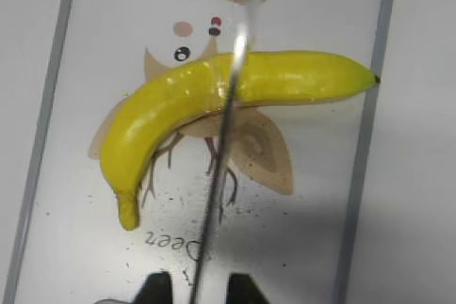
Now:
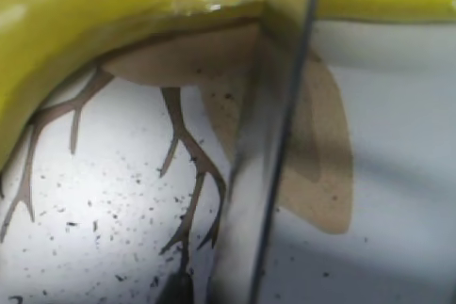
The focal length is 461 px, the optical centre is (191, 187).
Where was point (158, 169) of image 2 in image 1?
[206, 172]
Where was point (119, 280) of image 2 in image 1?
[193, 222]
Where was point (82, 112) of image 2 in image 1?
[172, 151]
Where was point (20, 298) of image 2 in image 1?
[151, 233]
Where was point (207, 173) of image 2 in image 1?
[227, 172]
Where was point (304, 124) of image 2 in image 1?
[267, 148]
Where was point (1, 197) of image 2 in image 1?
[141, 189]
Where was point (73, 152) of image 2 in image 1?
[169, 168]
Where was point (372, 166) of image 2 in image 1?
[300, 163]
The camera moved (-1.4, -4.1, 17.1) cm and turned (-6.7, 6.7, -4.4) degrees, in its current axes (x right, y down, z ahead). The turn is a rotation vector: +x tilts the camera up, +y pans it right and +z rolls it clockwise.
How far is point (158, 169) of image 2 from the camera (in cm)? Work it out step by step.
In image 1: (206, 172)
Lens distortion: small
Without the rotation = (206, 172) rotated by (6.7, -6.7, 4.4) degrees = (155, 117)
Shift in y = 117 - 169 = -52 px
Pixels from centre = 117 - 187 = -70 px
Depth = (focal length * move down - pixels from centre * move ahead) / shift = (461 * (-4.1) - (-70) * 17.1) / (-52) = (-1890.1 - (-1197)) / (-52) = -693.1 / (-52) = 13.3 cm
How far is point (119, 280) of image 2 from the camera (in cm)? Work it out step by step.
In image 1: (193, 222)
Lens distortion: small
Without the rotation = (193, 222) rotated by (6.7, -6.7, 4.4) degrees = (138, 166)
Shift in y = 166 - 280 = -114 px
Pixels from centre = 166 - 187 = -21 px
Depth = (focal length * move down - pixels from centre * move ahead) / shift = (461 * (-4.1) - (-21) * 17.1) / (-114) = (-1890.1 - (-359.1)) / (-114) = -1531 / (-114) = 13.4 cm
